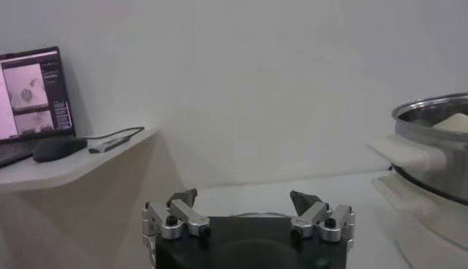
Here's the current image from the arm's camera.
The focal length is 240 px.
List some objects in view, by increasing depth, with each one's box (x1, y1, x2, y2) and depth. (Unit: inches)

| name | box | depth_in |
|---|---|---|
| silver steamer pot | [370, 94, 468, 205] | 9.8 |
| black computer mouse | [33, 137, 88, 162] | 18.5 |
| black laptop | [0, 47, 75, 167] | 26.2 |

